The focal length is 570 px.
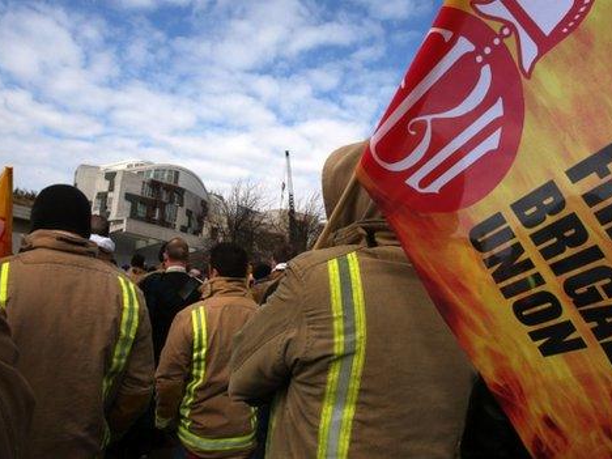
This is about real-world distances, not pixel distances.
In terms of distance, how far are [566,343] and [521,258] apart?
7.8 inches

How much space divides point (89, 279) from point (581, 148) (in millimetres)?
2172

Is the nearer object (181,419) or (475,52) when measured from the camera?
(475,52)

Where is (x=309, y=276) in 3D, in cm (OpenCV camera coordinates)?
(1, 15, 178)

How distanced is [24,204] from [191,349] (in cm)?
2783

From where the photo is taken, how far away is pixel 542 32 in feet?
4.08

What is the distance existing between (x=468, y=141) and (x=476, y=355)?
1.62 ft

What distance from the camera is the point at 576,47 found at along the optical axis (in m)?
1.20

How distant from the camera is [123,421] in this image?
9.30ft

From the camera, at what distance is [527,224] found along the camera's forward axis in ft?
4.08

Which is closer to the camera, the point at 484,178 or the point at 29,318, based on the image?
the point at 484,178

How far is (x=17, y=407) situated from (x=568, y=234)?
146 centimetres

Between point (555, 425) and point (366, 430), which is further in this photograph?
point (366, 430)

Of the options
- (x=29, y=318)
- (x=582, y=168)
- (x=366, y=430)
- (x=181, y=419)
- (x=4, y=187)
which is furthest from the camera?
(x=181, y=419)

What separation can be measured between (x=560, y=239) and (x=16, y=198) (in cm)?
3201

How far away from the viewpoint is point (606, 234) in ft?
3.78

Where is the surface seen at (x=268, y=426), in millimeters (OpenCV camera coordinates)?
(-134, 706, 2019)

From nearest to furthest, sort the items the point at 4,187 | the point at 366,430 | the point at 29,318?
the point at 366,430, the point at 29,318, the point at 4,187

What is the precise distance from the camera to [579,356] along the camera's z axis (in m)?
1.18

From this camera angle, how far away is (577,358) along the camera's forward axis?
1.18m

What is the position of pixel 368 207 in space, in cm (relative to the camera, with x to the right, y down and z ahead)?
(21, -8, 192)

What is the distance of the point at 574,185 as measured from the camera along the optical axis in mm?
1185

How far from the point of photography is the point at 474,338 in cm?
130
